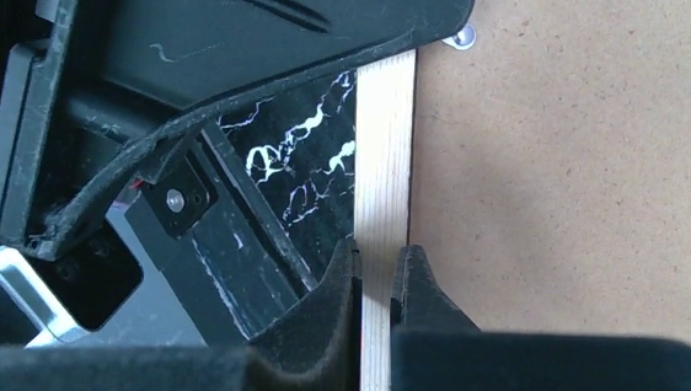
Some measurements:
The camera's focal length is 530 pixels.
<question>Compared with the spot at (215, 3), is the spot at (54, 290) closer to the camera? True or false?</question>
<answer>False</answer>
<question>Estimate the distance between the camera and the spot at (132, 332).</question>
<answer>The depth at the spot at (132, 332) is 56.2 cm.</answer>
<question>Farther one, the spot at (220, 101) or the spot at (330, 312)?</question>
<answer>Between the spot at (330, 312) and the spot at (220, 101), the one that lies farther from the camera is the spot at (220, 101).</answer>
